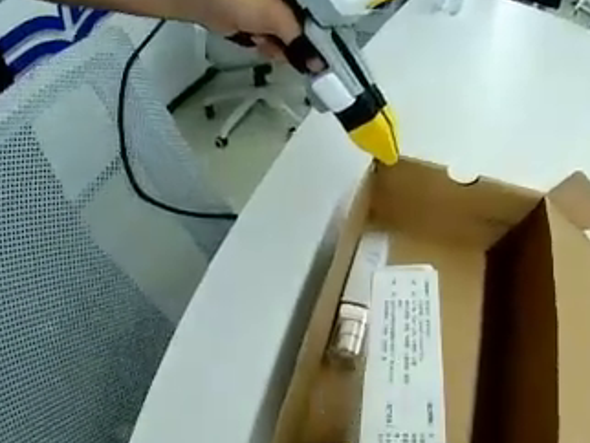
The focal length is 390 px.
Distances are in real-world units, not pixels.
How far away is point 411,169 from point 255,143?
1.541 metres

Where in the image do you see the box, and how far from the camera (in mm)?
[513, 332], 257 mm

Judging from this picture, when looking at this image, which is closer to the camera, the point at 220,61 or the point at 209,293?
the point at 209,293

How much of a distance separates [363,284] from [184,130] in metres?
1.817

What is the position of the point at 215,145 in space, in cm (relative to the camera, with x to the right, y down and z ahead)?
(-38.9, -36.0, 180.3)

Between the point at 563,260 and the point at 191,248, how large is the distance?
13.36 inches

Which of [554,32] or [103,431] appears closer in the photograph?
[103,431]

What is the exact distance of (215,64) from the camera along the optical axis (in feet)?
5.020

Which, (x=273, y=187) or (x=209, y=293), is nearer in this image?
(x=209, y=293)

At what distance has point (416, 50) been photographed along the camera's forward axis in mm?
693

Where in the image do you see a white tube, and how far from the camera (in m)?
(354,299), 0.289 m

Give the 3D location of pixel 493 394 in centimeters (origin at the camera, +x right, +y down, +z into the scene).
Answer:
(14.9, 13.4, 24.9)

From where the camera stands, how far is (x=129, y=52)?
291mm

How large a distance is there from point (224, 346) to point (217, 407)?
0.051m

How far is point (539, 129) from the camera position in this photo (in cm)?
51.1

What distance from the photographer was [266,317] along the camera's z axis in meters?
0.318

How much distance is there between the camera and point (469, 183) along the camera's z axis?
0.990ft

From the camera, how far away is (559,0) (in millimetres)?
1884

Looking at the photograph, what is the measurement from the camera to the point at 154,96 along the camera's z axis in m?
0.322

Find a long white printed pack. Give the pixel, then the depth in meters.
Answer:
(405,396), 0.103 meters
